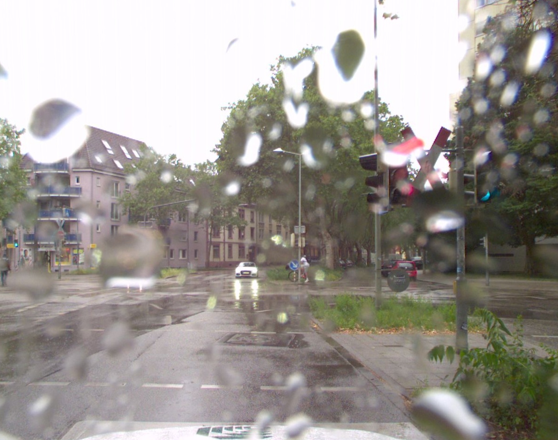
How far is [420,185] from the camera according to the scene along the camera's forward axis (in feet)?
24.2

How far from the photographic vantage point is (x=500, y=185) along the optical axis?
7.19 metres

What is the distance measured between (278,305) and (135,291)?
9.59 meters

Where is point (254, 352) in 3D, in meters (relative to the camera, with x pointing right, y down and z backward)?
(-1.63, 7.96, -26.90)

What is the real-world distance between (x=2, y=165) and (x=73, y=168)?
51.1ft

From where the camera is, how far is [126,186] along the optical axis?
56980mm

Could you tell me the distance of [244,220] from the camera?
226ft

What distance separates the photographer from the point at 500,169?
717 cm

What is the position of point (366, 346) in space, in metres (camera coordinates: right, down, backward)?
(1.38, 2.08, -7.53)

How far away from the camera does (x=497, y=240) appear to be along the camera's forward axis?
714 centimetres

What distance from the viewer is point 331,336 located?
9.32 meters

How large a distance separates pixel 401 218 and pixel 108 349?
16.9 ft

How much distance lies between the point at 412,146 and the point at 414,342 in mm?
3136

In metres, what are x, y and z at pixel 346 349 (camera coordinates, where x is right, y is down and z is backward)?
(1.06, 2.12, -7.52)

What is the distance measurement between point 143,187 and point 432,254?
33572 mm

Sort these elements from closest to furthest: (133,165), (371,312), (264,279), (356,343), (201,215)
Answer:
(356,343)
(371,312)
(264,279)
(133,165)
(201,215)

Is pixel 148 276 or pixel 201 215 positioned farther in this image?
pixel 201 215

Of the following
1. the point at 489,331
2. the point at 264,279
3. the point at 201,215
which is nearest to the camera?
the point at 489,331

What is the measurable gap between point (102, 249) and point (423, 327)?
49670mm

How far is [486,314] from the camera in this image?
33.1 feet

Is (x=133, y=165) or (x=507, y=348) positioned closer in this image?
(x=507, y=348)

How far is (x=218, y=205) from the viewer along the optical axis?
63.1 metres

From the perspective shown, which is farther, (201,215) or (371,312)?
(201,215)
